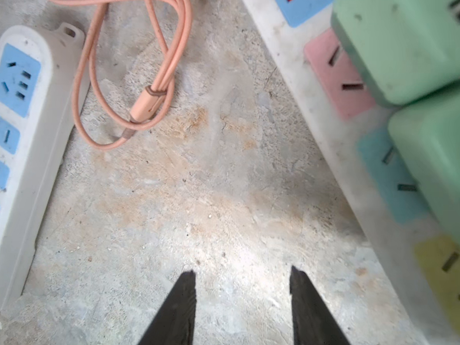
If the arm is centered on the plug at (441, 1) and needs to be centered on the power strip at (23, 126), does it move right or left in the camera view? -> Left
If the image were mistakenly rotated 180 degrees, which side of centre would the plug land on, left or right? -> Left
Should a planner that only sees the right half of the picture be able to grasp the power strip? -> No
Ranked by vertical place in the image, with rank 1 nearest the top edge, which of the power strip or the plug has the higher-numbered rank? -> The power strip
